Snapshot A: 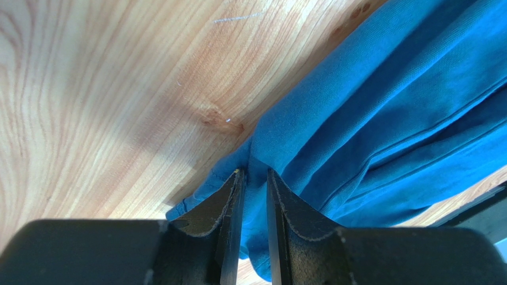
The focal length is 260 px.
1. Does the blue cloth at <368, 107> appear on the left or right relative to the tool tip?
From what I can see, right.
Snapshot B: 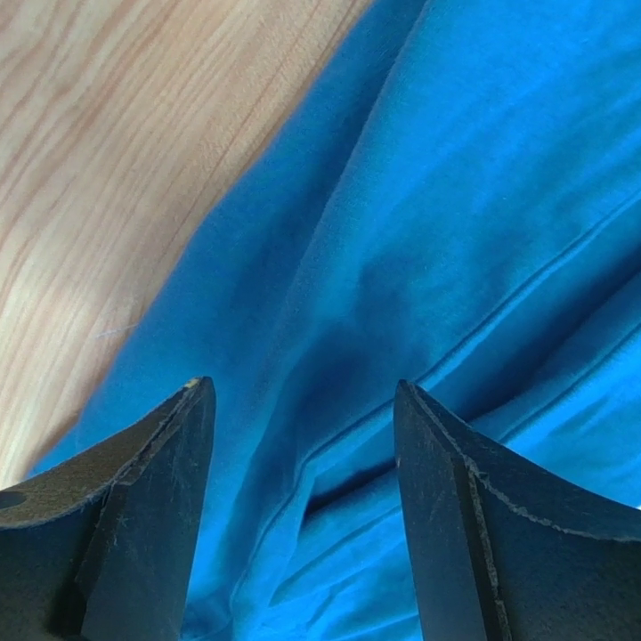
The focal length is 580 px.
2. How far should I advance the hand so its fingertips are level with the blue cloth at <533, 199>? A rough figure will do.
Something like 47 millimetres.
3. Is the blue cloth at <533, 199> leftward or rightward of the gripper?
Right, I think.
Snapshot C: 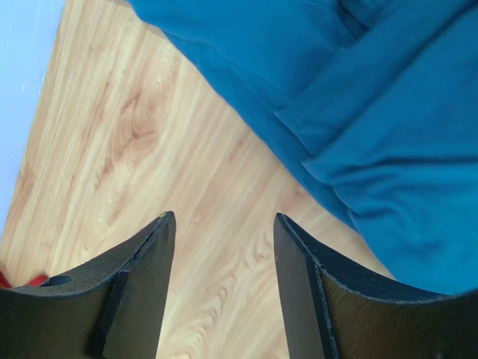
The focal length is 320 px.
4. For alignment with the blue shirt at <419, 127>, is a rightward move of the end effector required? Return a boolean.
true
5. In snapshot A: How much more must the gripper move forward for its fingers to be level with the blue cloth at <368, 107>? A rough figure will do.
That'd be 21 millimetres.
